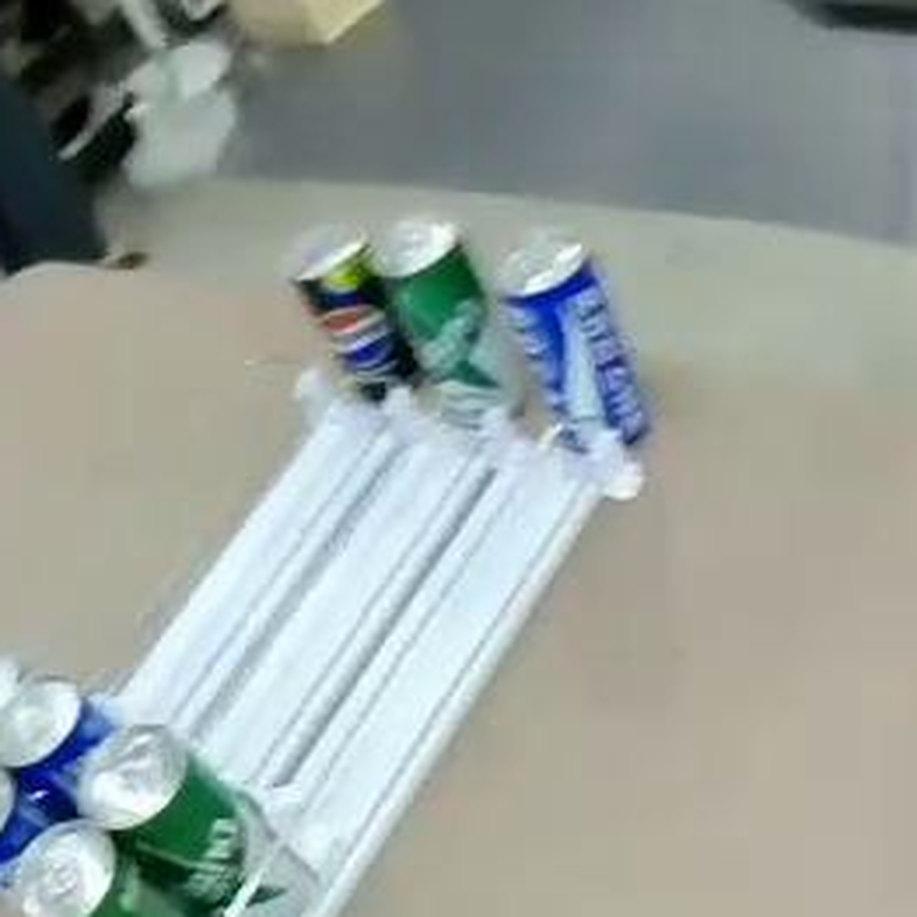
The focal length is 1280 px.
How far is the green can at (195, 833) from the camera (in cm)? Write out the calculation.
True size ≈ 5.3 cm
Edge pixels: (153, 876), (237, 792)
Size in pixels = √((237 - 153)² + (876 - 792)²) = 119 px
Depth = focal length × true size / size in pixels = 1280 × 5.3 / 119 = 57.0 cm
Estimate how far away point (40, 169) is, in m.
2.556
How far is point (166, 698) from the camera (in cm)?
74.5
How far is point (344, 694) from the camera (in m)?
0.690
